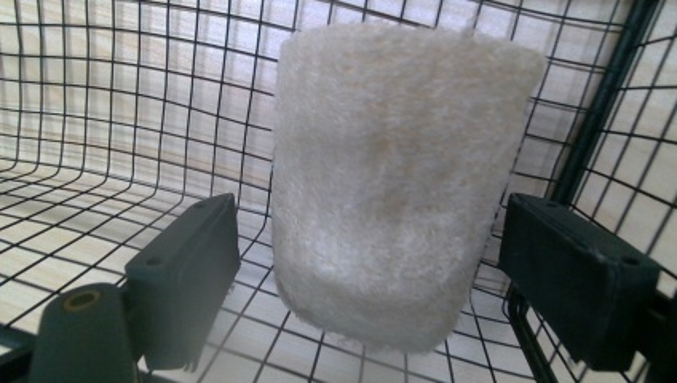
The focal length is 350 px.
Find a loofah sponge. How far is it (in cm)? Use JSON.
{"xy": [403, 99], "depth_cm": 6.7}
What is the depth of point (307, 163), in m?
0.080
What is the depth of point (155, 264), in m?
0.065
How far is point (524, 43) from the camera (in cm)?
11.6
